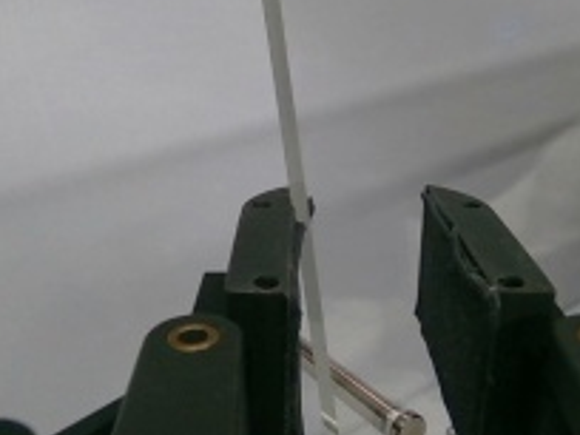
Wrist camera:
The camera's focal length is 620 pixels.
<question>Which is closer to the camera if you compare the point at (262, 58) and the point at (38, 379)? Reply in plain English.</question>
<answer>In this photo, of the point at (262, 58) and the point at (38, 379), the one closer to the camera is the point at (38, 379).</answer>
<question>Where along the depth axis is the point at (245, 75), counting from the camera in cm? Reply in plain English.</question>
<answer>The camera sees the point at (245, 75) at a depth of 22.8 cm.</answer>
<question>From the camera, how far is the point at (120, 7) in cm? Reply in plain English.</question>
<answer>The point at (120, 7) lies at roughly 23.5 cm from the camera.</answer>
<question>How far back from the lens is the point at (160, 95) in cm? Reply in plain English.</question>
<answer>The point at (160, 95) is at a depth of 21.2 cm.</answer>
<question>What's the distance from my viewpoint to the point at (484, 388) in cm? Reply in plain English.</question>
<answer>The camera's distance to the point at (484, 388) comes out to 7.9 cm.</answer>
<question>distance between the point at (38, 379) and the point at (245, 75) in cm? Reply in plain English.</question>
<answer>A straight line from the point at (38, 379) to the point at (245, 75) would be 13.0 cm long.</answer>
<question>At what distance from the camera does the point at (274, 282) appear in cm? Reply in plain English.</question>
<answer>The depth of the point at (274, 282) is 8.0 cm.</answer>
